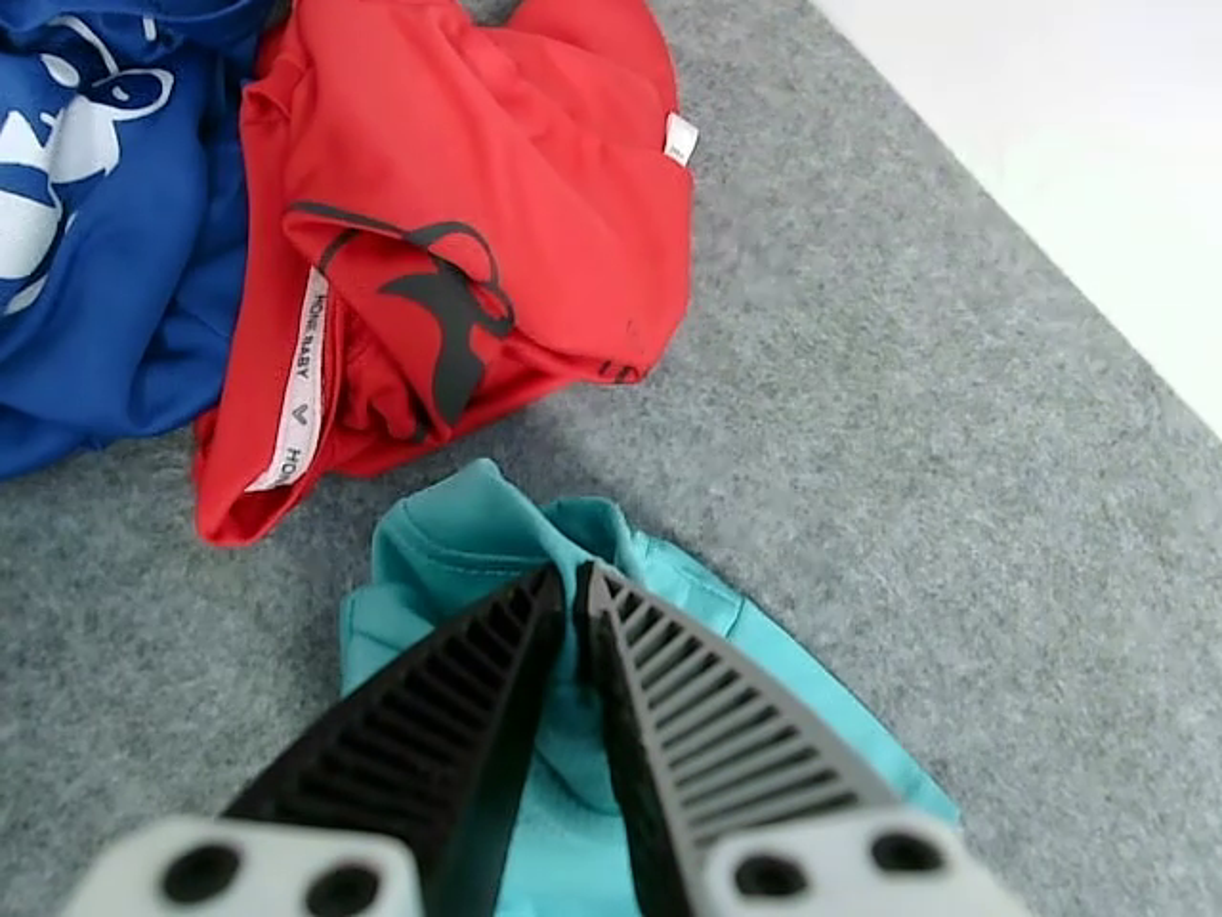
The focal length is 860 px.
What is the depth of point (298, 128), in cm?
21.2
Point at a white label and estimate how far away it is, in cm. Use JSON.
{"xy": [298, 428], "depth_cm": 22.2}
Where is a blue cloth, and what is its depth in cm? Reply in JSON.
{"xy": [121, 90], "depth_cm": 21.4}
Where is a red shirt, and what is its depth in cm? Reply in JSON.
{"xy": [472, 205], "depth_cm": 21.3}
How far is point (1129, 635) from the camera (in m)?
0.30
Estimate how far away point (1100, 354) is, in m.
0.33
